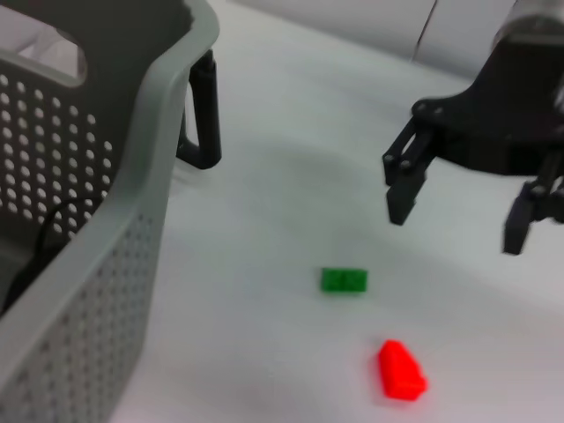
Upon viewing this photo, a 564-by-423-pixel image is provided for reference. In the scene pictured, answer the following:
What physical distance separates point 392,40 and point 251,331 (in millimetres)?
565

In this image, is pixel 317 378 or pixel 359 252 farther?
pixel 359 252

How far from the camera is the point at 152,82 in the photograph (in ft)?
0.54

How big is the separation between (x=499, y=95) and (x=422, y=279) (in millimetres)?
177

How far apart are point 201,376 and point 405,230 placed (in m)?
0.23

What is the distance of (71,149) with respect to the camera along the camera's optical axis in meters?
0.28

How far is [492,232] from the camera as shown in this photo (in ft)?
1.61

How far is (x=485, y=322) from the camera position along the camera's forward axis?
1.303 feet

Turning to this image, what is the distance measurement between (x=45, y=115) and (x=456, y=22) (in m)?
0.62

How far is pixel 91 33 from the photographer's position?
0.24 m

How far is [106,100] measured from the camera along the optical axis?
0.26 m

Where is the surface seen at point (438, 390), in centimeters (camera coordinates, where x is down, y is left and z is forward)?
(11.1, -10.2, 34.1)

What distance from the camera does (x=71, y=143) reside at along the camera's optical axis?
27.8 centimetres

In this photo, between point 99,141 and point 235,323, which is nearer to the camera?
point 99,141

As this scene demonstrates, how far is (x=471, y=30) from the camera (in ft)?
2.43

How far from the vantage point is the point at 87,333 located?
0.638 feet

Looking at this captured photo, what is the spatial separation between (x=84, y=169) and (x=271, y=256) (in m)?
0.16

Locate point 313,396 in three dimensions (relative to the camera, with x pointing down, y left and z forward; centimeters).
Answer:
(10.6, -2.2, 31.6)

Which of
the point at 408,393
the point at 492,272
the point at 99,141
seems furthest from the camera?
the point at 492,272

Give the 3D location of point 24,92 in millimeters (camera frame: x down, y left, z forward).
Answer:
(-62, 126, 272)

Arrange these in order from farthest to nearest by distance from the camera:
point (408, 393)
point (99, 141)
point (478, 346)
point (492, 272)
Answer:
point (492, 272) > point (478, 346) > point (408, 393) > point (99, 141)

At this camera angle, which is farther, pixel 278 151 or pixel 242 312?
pixel 278 151

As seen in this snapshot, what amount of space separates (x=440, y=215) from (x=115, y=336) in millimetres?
339
